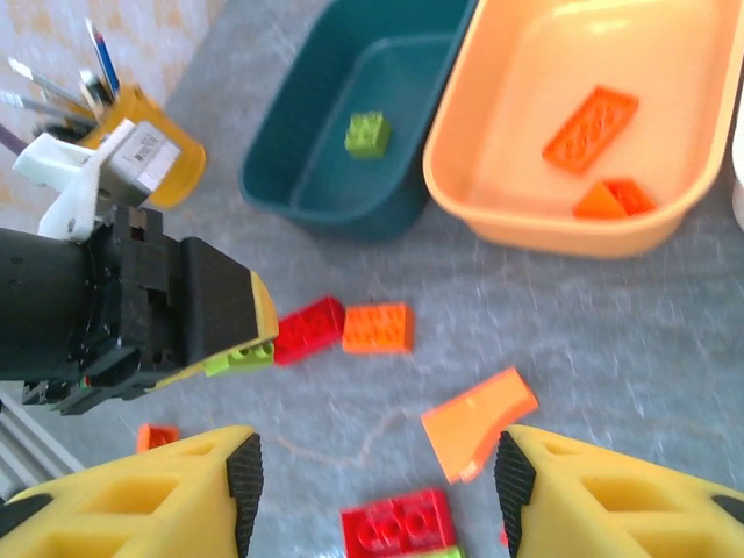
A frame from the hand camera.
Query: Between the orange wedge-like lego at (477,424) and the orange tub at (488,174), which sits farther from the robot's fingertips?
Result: the orange tub
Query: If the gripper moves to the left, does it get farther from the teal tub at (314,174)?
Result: nope
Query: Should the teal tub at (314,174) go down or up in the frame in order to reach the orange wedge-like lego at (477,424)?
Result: down
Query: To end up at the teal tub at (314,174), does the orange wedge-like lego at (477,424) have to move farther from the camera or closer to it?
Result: farther
